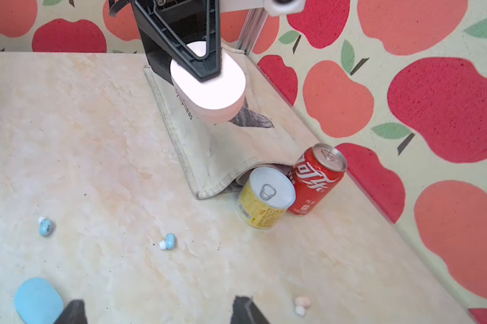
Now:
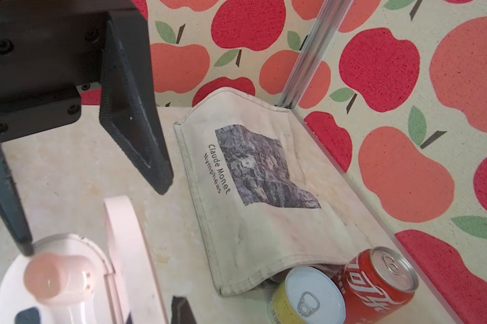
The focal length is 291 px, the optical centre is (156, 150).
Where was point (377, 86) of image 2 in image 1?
[317, 26]
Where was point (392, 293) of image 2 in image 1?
[328, 174]
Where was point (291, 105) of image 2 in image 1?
[246, 52]
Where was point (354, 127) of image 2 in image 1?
[299, 65]
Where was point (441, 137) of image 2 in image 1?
[365, 63]
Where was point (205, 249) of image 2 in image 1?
[182, 166]
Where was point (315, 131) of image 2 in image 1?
[267, 73]
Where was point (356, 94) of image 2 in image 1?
[300, 35]
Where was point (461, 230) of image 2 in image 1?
[378, 136]
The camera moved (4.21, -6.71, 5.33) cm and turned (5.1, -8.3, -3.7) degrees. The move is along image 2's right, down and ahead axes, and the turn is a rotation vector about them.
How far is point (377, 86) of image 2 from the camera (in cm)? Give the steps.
Same point in image 1: (317, 26)
Lens distortion: small, but non-square pixels can throw off triangulation
Estimated depth ≈ 60.9 cm
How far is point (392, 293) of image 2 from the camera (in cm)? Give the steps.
Same point in image 1: (328, 174)
Lens distortion: small, but non-square pixels can throw off triangulation
Estimated depth ≈ 33.8 cm
